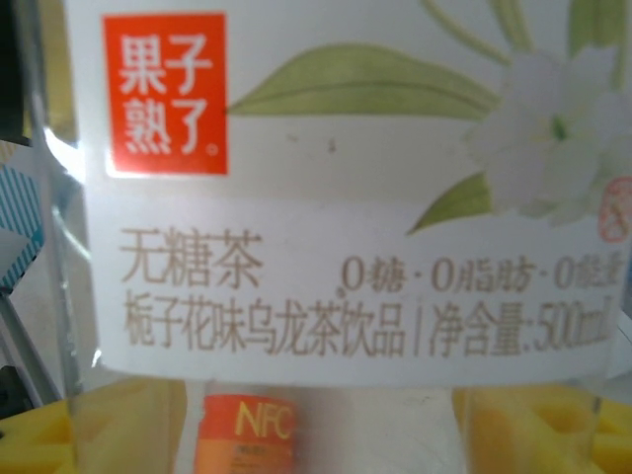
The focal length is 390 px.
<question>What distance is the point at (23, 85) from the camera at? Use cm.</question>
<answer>14.8</answer>
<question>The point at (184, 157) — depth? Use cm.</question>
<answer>5.6</answer>
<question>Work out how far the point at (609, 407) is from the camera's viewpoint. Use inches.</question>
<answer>2.7</answer>
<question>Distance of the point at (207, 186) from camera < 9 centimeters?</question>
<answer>Yes.</answer>
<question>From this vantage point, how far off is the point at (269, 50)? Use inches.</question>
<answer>2.1</answer>
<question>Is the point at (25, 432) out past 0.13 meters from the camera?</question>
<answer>No.</answer>
